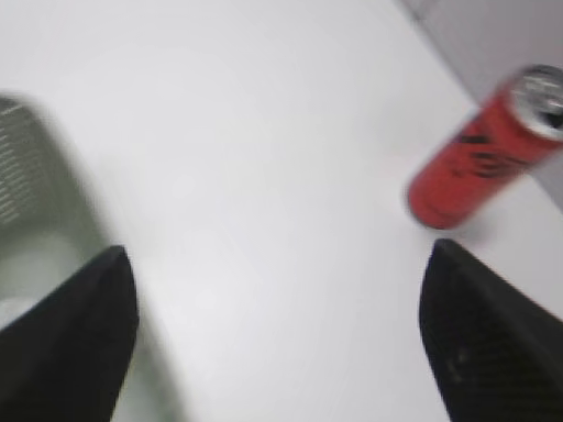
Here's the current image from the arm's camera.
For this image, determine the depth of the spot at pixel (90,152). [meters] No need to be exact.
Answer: The camera is 0.38 metres from the spot at pixel (90,152).
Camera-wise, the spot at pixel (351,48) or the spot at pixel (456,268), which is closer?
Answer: It looks like the spot at pixel (456,268) is nearer.
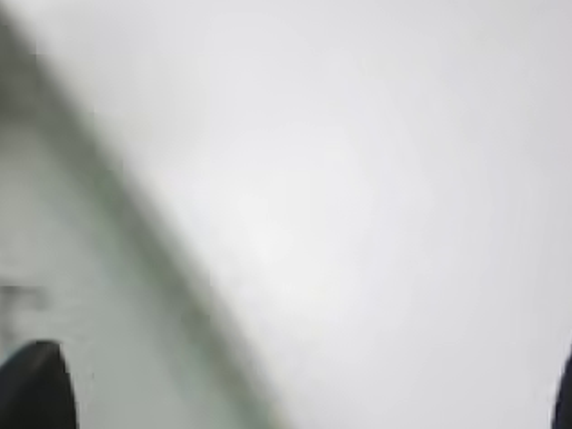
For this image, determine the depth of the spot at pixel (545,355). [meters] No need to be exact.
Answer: The camera is 0.31 metres from the spot at pixel (545,355).
